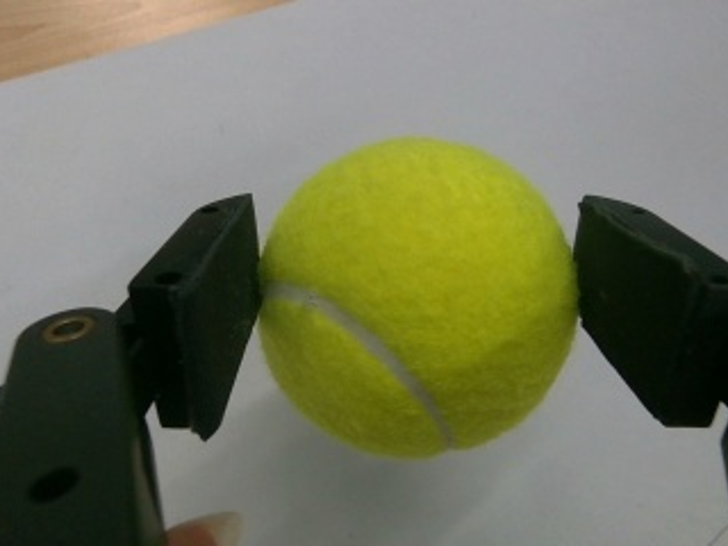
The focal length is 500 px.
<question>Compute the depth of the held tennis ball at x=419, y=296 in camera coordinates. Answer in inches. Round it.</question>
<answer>around 3 in</answer>
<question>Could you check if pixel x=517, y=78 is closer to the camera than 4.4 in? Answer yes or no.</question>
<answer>no</answer>
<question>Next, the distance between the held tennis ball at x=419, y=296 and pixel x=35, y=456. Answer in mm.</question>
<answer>around 46 mm</answer>
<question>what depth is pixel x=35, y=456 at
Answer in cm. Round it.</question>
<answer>around 5 cm</answer>
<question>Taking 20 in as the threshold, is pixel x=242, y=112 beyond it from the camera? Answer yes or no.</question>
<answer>no</answer>
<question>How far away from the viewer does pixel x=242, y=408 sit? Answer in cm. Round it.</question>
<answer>around 17 cm</answer>
